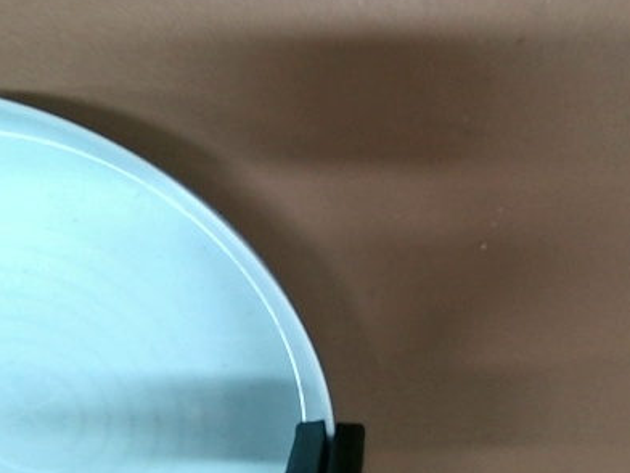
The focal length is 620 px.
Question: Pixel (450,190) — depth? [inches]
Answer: 6.0 in.

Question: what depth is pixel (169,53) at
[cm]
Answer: 14.8 cm.

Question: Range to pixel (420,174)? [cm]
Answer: 15.3 cm.

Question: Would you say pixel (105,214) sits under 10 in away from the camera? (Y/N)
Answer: Y.

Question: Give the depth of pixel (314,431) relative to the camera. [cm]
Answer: 15.1 cm.

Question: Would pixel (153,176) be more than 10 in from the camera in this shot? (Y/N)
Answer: N.

